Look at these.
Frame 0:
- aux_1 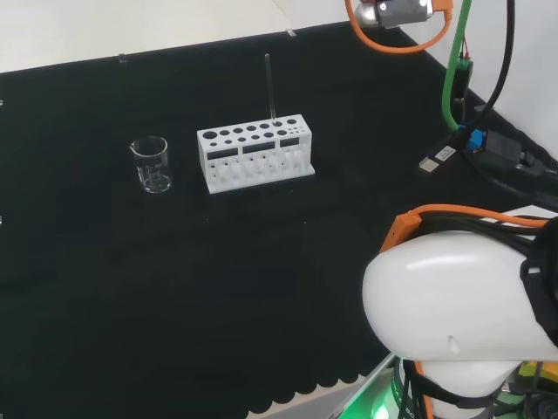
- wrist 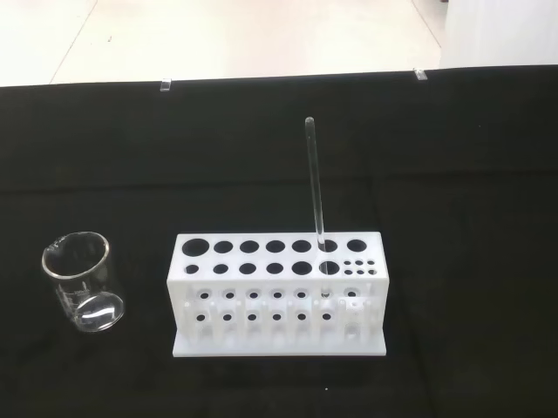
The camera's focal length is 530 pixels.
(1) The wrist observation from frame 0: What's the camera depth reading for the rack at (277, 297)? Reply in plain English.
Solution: It's 55.8 centimetres away.
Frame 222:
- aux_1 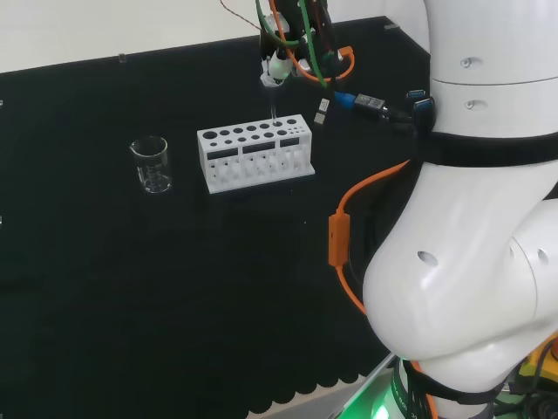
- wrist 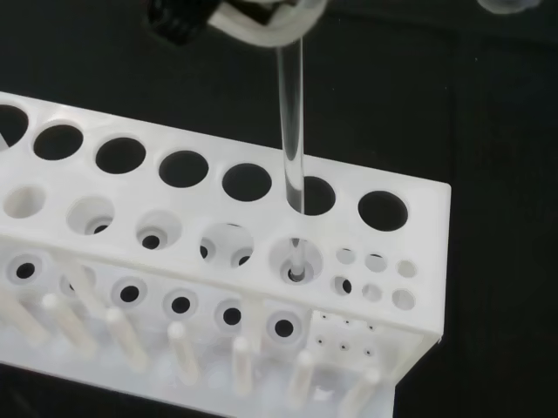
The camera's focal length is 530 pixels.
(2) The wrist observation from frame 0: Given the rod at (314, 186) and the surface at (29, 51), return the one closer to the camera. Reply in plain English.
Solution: Should be the rod at (314, 186).
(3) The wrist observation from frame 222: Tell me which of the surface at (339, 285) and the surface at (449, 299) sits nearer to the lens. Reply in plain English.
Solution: It looks like the surface at (339, 285) is nearer.
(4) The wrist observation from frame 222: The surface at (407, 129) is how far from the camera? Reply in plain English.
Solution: Maybe 36.2 centimetres.
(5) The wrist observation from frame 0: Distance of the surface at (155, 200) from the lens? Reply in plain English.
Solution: That's 77.5 centimetres.
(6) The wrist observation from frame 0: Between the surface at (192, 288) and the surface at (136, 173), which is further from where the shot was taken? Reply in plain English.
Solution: The surface at (136, 173) sits farther back.
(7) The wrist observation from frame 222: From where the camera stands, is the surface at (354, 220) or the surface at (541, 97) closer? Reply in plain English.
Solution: The surface at (354, 220) is closer.
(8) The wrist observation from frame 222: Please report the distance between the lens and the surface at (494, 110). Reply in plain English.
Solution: Looks like 37.5 centimetres.
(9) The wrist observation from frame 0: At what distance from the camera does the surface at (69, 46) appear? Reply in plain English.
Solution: Around 271.5 centimetres.
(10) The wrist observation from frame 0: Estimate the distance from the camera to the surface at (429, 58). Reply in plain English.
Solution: Looks like 254.0 centimetres.
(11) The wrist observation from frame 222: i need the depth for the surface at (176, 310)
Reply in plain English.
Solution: Around 28.6 centimetres.
